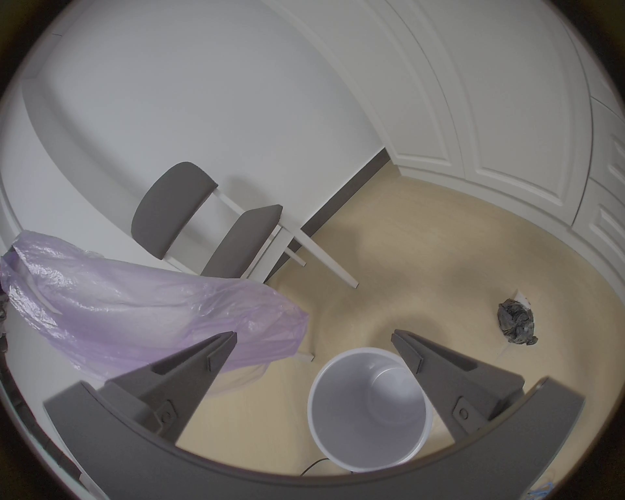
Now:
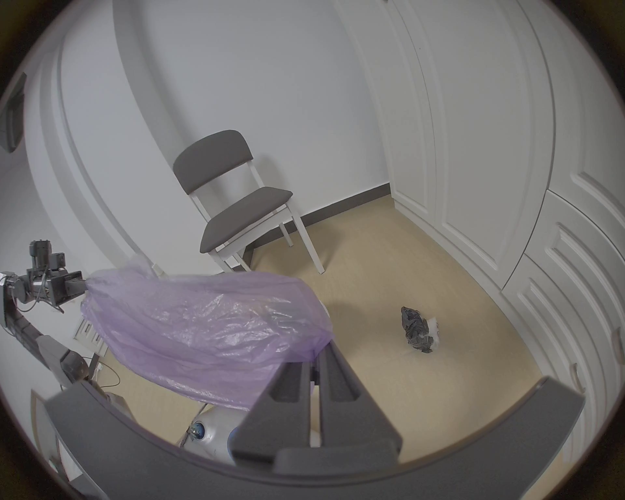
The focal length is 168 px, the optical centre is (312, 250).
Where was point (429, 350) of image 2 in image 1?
[534, 339]
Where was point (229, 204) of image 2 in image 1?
[214, 247]
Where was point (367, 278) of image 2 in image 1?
[416, 273]
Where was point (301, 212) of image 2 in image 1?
[300, 223]
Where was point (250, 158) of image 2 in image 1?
[214, 186]
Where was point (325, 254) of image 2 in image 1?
[349, 261]
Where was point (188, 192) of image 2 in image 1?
[161, 256]
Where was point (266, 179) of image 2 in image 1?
[243, 203]
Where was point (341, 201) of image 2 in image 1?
[339, 191]
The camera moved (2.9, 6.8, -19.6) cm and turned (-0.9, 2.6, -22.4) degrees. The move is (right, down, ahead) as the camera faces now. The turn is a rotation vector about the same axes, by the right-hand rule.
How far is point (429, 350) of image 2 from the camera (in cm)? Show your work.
In image 1: (534, 339)
Lens distortion: too large to triangulate
Depth ~ 37.1 cm
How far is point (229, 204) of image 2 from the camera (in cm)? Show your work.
In image 1: (214, 247)
Lens distortion: too large to triangulate
Depth ~ 106.2 cm
